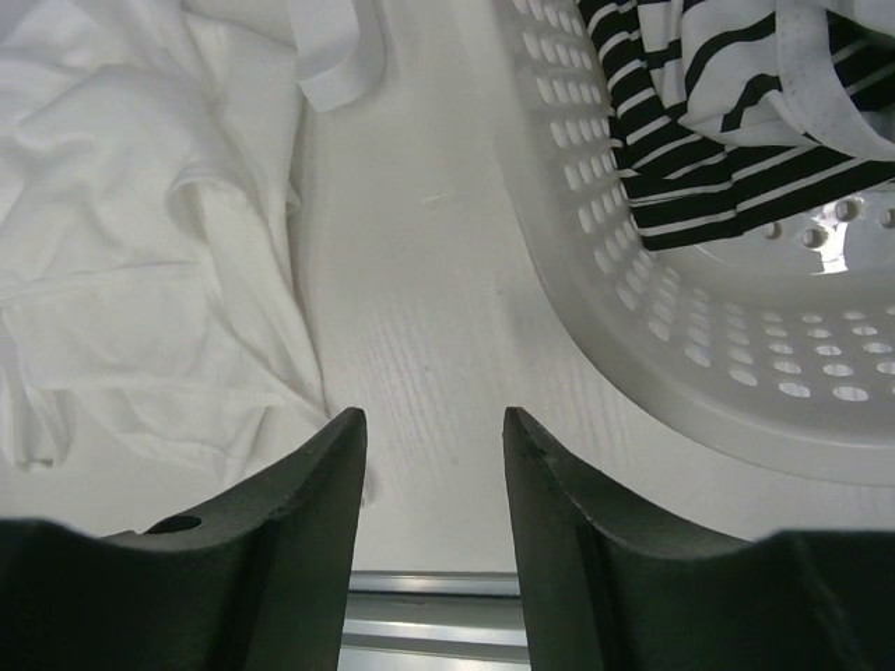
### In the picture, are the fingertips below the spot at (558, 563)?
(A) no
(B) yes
A

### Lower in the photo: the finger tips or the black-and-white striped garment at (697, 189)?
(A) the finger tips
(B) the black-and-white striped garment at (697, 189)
A

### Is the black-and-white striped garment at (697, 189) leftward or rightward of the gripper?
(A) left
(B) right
B

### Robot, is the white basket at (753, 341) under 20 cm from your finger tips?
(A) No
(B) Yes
B

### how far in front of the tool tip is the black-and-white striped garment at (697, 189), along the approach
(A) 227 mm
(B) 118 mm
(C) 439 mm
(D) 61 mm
D

